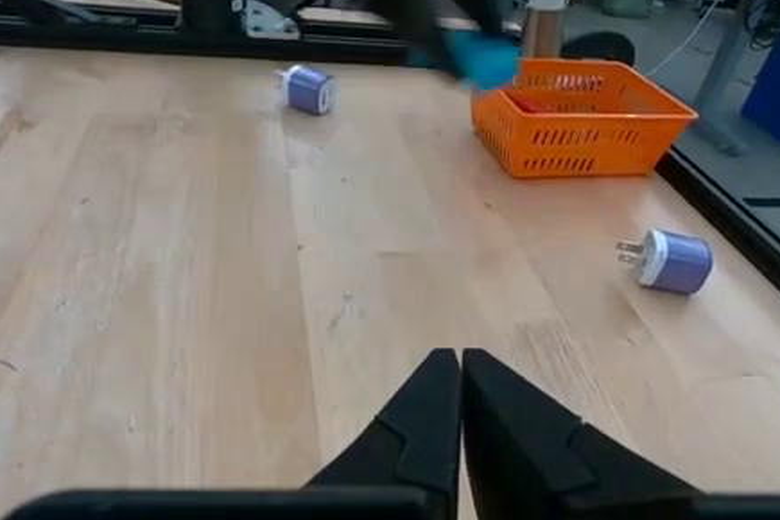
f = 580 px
Given the rectangle and the tray, return the one farther from the camera.
The tray, I'd say.

Teleop here, how wide is the rectangle so I can set the jaws? Roughly is fine.
Maybe 4 cm.

